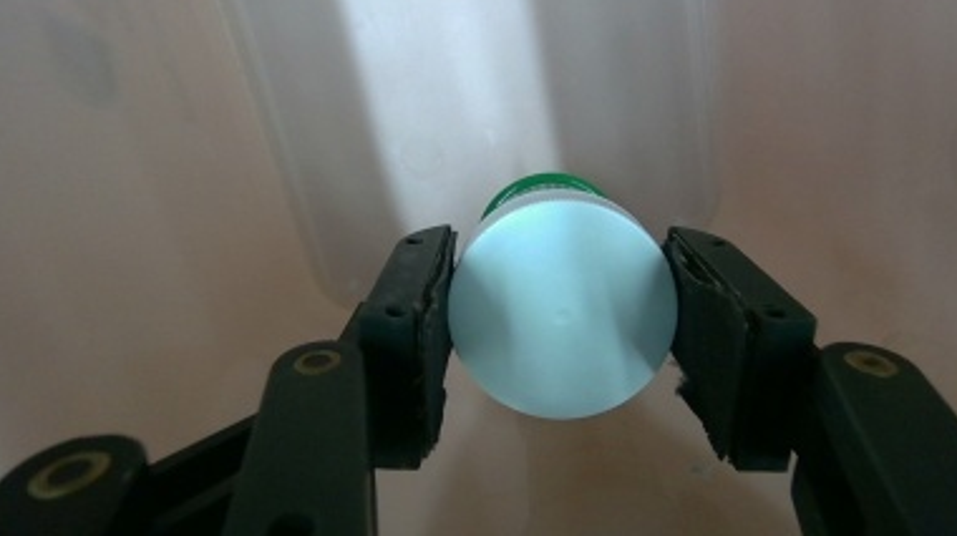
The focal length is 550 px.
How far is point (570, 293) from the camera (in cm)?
8.7
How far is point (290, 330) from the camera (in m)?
0.20
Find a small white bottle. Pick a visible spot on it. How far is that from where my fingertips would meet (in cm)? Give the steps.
Where the fingertips would meet: at (553, 265), depth ≈ 11.2 cm
Small white bottle: at (557, 335), depth ≈ 8.8 cm
Ahead = object depth - fingertip depth = 8.8 - 11.2 = -2.4 cm
Right of the fingertips ≈ -0.1 cm
Down from the fingertips ≈ 1.0 cm
Straight-line distance = √(ahead² + right² + down²) = √((-2.4)² + (-0.1)² + 1.0²) = 2.6 cm
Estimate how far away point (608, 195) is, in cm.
18.4
